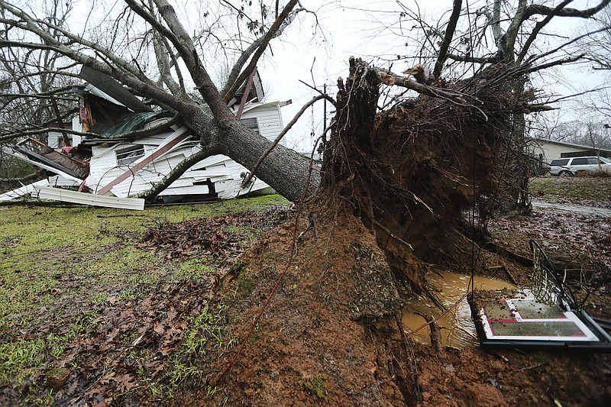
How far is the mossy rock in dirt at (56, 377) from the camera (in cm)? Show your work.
Opposite edges: (45, 377), (68, 377)
Physical size: about 16.9 cm
Size in the image = 68 - 45 = 23 px
Focal length: about 310 px
Distance = focal length * physical size / size in the image = 310 * 16.9 / 23 = 227.8 cm
